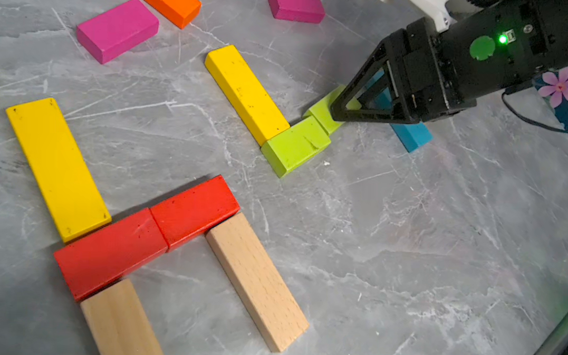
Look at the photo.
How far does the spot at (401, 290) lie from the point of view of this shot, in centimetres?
Around 31.3 cm.
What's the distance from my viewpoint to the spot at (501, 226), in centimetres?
It's about 40.9 cm away.
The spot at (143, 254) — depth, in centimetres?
Roughly 21.7 cm from the viewpoint.
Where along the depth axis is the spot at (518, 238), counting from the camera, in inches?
16.3 in from the camera.
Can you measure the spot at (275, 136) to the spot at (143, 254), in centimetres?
Close to 14.1 cm.
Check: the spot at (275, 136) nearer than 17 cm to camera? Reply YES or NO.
NO
